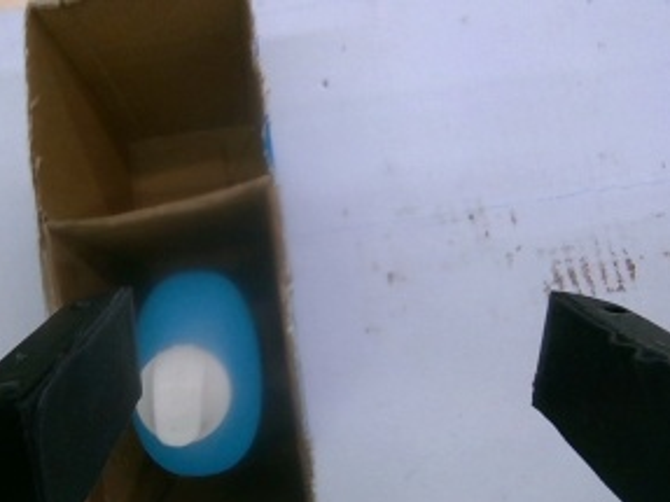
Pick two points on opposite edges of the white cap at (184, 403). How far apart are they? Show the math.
Real size ≈ 3.7 cm
Opposite edges: (184, 346), (184, 444)
Size in the image = 444 - 346 = 98 px
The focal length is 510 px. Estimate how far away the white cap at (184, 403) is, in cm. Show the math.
Depth = focal length × real size / size in the image = 510 × 3.7 / 98 = 19.3 cm
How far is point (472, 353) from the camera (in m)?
0.37
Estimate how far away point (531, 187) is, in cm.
38.1
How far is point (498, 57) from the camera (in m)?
0.39
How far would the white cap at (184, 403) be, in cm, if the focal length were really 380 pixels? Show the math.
Depth = focal length × real size / size in the image = 380 × 3.7 / 98 = 14.3 cm
